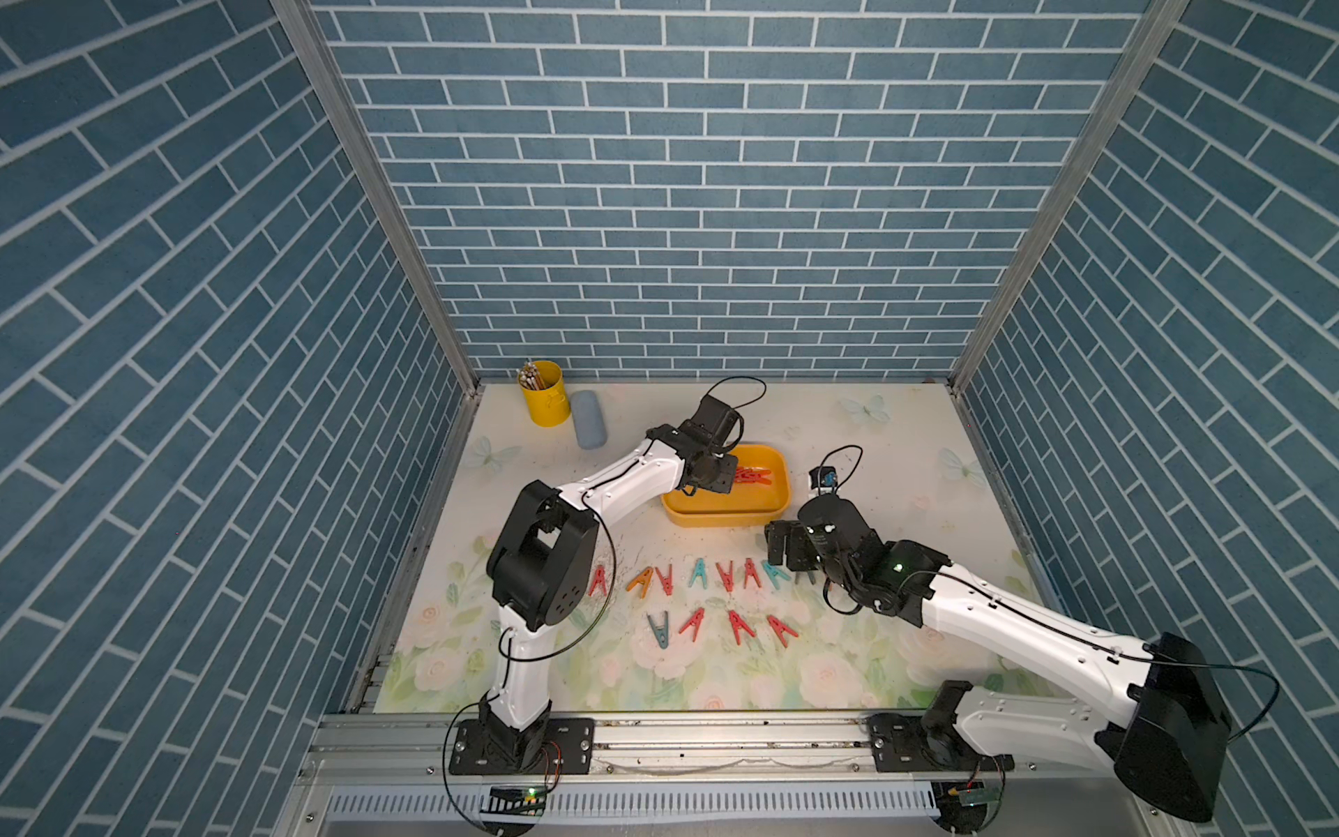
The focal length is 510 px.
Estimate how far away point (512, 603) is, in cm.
56.8
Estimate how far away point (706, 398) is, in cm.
76.4
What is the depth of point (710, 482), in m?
0.832
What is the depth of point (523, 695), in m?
0.607
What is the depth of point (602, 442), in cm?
110.2
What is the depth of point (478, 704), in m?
0.661
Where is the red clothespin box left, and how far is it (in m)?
(696, 618), 0.866 m
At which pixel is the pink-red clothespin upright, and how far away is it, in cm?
(750, 570), 91.7 cm
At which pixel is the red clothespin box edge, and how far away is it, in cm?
(779, 628), 85.9 cm
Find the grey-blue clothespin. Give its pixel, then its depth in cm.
(661, 632), 84.9 cm
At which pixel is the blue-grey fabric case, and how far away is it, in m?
(587, 418), 1.129 m
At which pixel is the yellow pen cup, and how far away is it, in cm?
(549, 406), 108.1 cm
